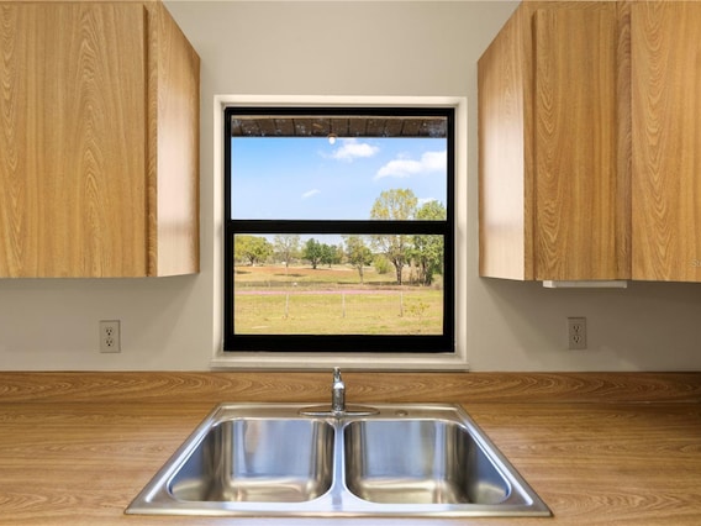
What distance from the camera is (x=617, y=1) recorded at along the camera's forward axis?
1.33m

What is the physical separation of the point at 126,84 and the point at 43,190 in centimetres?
38

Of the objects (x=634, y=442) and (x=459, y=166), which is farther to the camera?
(x=459, y=166)

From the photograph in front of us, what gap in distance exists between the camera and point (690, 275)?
1206mm

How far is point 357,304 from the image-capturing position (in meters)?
1.92

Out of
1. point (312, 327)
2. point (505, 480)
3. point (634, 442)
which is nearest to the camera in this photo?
point (505, 480)

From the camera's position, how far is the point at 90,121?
4.27 ft

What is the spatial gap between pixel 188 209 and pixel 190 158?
7.0 inches

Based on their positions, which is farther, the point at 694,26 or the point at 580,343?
the point at 580,343

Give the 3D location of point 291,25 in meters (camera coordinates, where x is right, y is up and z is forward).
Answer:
(-0.21, 0.86, 1.71)

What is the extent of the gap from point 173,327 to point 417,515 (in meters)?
1.12

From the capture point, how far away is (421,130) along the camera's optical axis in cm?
190

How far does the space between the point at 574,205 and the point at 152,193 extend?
46.6 inches

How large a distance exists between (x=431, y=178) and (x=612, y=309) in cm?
82

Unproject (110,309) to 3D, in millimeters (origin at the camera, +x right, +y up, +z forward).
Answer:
(-867, -167, 1690)

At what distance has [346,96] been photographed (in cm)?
173

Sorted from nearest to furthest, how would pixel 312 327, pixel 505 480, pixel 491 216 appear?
pixel 505 480, pixel 491 216, pixel 312 327

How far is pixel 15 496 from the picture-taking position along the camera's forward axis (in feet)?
3.29

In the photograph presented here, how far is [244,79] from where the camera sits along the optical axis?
67.3 inches

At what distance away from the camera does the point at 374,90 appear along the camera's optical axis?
1726 millimetres

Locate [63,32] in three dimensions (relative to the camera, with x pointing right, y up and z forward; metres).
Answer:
(-0.79, 0.64, 1.29)

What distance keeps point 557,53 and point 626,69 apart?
194 millimetres
